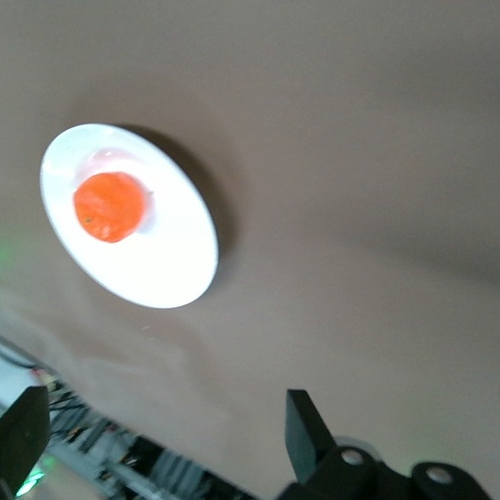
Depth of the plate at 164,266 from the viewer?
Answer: about 46.6 cm
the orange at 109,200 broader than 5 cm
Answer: yes
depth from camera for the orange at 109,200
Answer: about 39.6 cm
